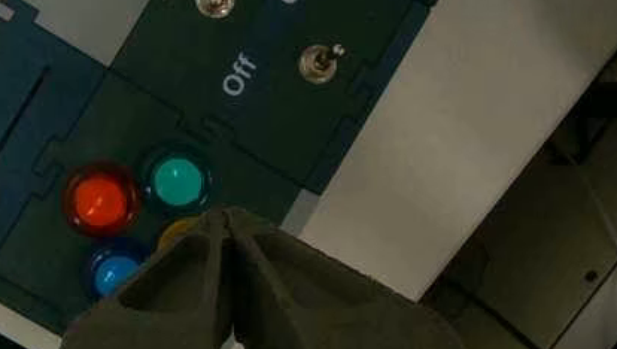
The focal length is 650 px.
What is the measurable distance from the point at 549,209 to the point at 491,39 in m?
0.255

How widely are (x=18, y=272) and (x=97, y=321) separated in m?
0.203

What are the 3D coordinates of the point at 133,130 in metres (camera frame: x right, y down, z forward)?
(-0.075, -0.019, 0.269)

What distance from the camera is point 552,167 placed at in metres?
0.652

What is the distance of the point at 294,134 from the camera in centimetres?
29.0

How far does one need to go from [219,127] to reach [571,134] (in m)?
0.476

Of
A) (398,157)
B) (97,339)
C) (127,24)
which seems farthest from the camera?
(398,157)

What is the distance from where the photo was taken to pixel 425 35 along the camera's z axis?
394mm

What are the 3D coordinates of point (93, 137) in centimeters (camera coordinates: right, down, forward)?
(-9.1, -1.5, 26.4)

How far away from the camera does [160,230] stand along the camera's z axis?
0.909 ft

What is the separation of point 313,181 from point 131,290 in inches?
8.01

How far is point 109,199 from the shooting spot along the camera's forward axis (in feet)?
0.851

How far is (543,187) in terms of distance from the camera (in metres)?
0.641

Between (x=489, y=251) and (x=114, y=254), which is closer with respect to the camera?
(x=114, y=254)

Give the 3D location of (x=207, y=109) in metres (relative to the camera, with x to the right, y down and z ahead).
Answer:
(-0.044, -0.028, 0.278)

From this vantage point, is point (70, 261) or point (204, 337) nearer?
point (204, 337)

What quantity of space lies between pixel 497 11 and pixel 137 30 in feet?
0.763

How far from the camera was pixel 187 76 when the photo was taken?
0.273m

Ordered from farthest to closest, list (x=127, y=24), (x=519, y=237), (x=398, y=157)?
(x=519, y=237) → (x=398, y=157) → (x=127, y=24)

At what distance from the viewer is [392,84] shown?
391 mm

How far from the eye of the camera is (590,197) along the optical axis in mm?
587

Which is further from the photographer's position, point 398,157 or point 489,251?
point 489,251

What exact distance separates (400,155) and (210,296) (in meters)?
0.310
